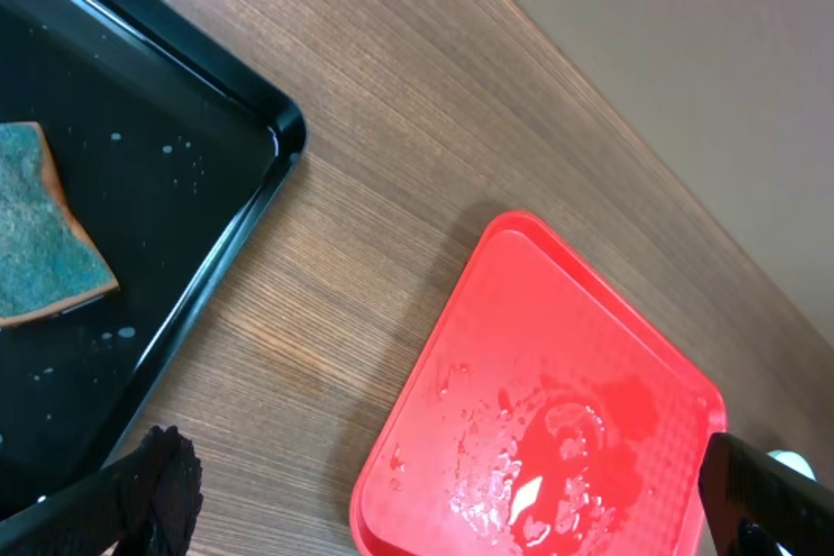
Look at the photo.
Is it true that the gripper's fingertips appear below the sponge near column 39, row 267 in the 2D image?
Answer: Yes
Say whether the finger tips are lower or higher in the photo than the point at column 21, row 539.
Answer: Higher
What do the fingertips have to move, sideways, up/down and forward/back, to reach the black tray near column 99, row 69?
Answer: Left 202 millimeters, then up 55 millimeters, then forward 244 millimeters
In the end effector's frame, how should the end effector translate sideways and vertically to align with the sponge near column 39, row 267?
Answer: Left 200 millimeters, then down 29 millimeters
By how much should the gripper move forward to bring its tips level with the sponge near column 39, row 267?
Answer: 153 millimeters
